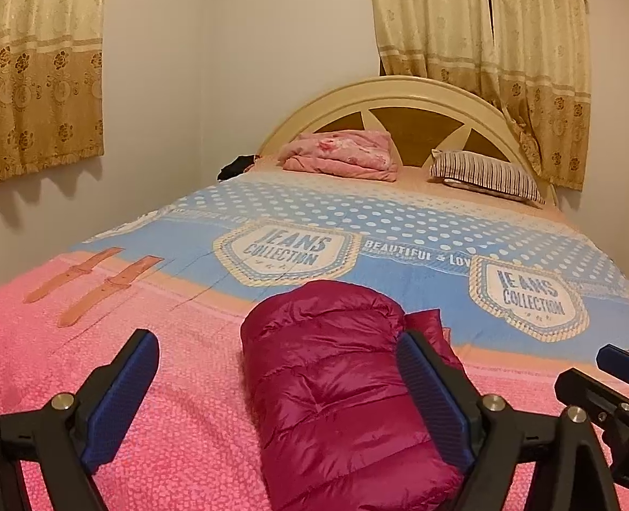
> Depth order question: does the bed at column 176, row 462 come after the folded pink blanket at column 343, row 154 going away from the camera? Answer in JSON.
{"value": false}
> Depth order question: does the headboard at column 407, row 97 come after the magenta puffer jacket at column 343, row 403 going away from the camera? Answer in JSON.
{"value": true}
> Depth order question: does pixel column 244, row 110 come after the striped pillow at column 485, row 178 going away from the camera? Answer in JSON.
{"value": true}
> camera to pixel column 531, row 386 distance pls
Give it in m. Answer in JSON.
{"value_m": 0.384}
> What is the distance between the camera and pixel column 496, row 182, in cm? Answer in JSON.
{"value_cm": 143.7}
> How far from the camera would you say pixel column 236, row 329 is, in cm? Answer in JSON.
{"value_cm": 47.1}
